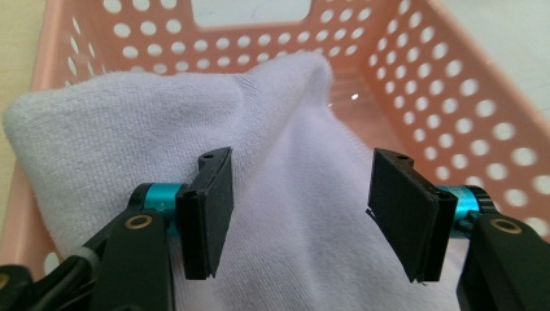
What depth does the camera see point x=153, y=161 at? [cm] Round it. Say it as you would aloud.
Answer:
ten centimetres
Is it the basket wall near x=454, y=97 or point x=265, y=235 that's closer to the camera?
Answer:
point x=265, y=235
Has point x=396, y=87 got more than 52 centimetres of space between it and the camera? Answer yes or no.
Answer:
no
Quick one: depth of point x=261, y=58? [cm] Round it. Say it as you would aloud.
Answer:
twenty-three centimetres
